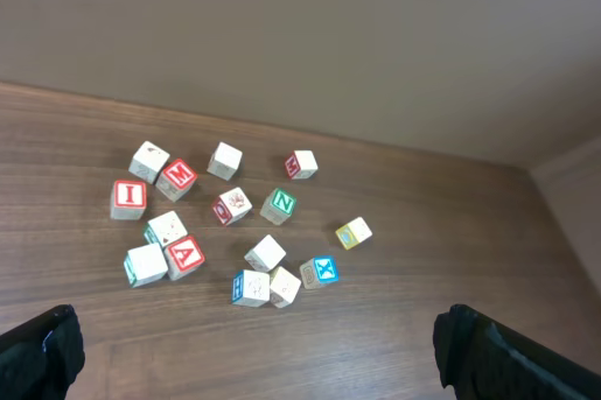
If the photo were rotated 90 degrees clockwise, which would be further right: the pale cube @ (145, 265) or the baseball cube @ (151, 156)?
Answer: the baseball cube
Should someone behind the camera, looking the same way, grab the baseball cube @ (151, 156) with their left or right hand to avoid reaching across their body?
Answer: left
